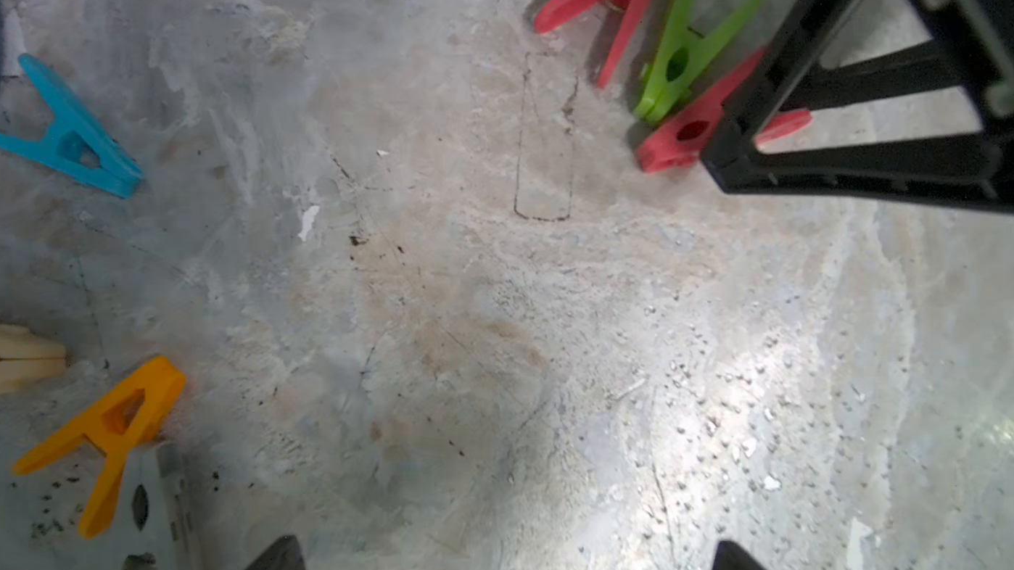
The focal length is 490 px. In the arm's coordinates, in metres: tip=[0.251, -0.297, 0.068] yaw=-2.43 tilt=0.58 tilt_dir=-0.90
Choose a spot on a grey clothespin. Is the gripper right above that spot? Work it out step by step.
Grey clothespin: pixel (150, 534)
Going straight down, the gripper lands at: (502, 467)
Offset right in the picture ≈ -0.100 m
Offset up in the picture ≈ -0.013 m
Picture right, in the arm's axes = (cos(yaw), sin(yaw)) = (cos(-2.43), sin(-2.43)) = (-0.757, -0.653)
Picture up, in the arm's axes = (-sin(yaw), cos(yaw)) = (0.653, -0.757)
Move = offset right * picture right + offset up * picture up = -0.100 * (-0.757, -0.653) + (-0.013) * (0.653, -0.757) = (0.067, 0.075) m
Goal = tip + move = (0.251, -0.297) + (0.067, 0.075) = (0.318, -0.222) m
Length of the move = sqrt(0.067^2 + 0.075^2) = 0.101 m
Lined up (within 0.02 m)? 0.101 >= 0.02, so no
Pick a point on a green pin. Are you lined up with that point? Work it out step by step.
Green pin: pixel (687, 51)
Going straight down, the gripper lands at: (502, 467)
Offset right in the picture ≈ 0.061 m
Offset up in the picture ≈ 0.126 m
Picture right, in the arm's axes = (cos(yaw), sin(yaw)) = (cos(-2.43), sin(-2.43)) = (-0.757, -0.653)
Picture up, in the arm's axes = (-sin(yaw), cos(yaw)) = (0.653, -0.757)
Move = offset right * picture right + offset up * picture up = 0.061 * (-0.757, -0.653) + 0.126 * (0.653, -0.757) = (0.036, -0.135) m
Goal = tip + move = (0.251, -0.297) + (0.036, -0.135) = (0.287, -0.432) m
Length of the move = sqrt(0.036^2 + (-0.135)^2) = 0.140 m
Lined up (within 0.02 m)? 0.140 >= 0.02, so no
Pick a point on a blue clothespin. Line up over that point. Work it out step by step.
Blue clothespin: pixel (77, 133)
Going straight down, the gripper lands at: (502, 467)
Offset right in the picture ≈ -0.130 m
Offset up in the picture ≈ 0.097 m
Picture right, in the arm's axes = (cos(yaw), sin(yaw)) = (cos(-2.43), sin(-2.43)) = (-0.757, -0.653)
Picture up, in the arm's axes = (-sin(yaw), cos(yaw)) = (0.653, -0.757)
Move = offset right * picture right + offset up * picture up = -0.130 * (-0.757, -0.653) + 0.097 * (0.653, -0.757) = (0.162, 0.011) m
Goal = tip + move = (0.251, -0.297) + (0.162, 0.011) = (0.413, -0.286) m
Length of the move = sqrt(0.162^2 + 0.011^2) = 0.162 m
Lined up to begin with (within 0.02 m)? 0.162 >= 0.02, so no
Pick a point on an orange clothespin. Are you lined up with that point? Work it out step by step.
Orange clothespin: pixel (155, 383)
Going straight down, the gripper lands at: (502, 467)
Offset right in the picture ≈ -0.103 m
Offset up in the picture ≈ 0.026 m
Picture right, in the arm's axes = (cos(yaw), sin(yaw)) = (cos(-2.43), sin(-2.43)) = (-0.757, -0.653)
Picture up, in the arm's axes = (-sin(yaw), cos(yaw)) = (0.653, -0.757)
Move = offset right * picture right + offset up * picture up = -0.103 * (-0.757, -0.653) + 0.026 * (0.653, -0.757) = (0.095, 0.048) m
Goal = tip + move = (0.251, -0.297) + (0.095, 0.048) = (0.346, -0.249) m
Length of the move = sqrt(0.095^2 + 0.048^2) = 0.106 m
Lined up (within 0.02 m)? 0.106 >= 0.02, so no
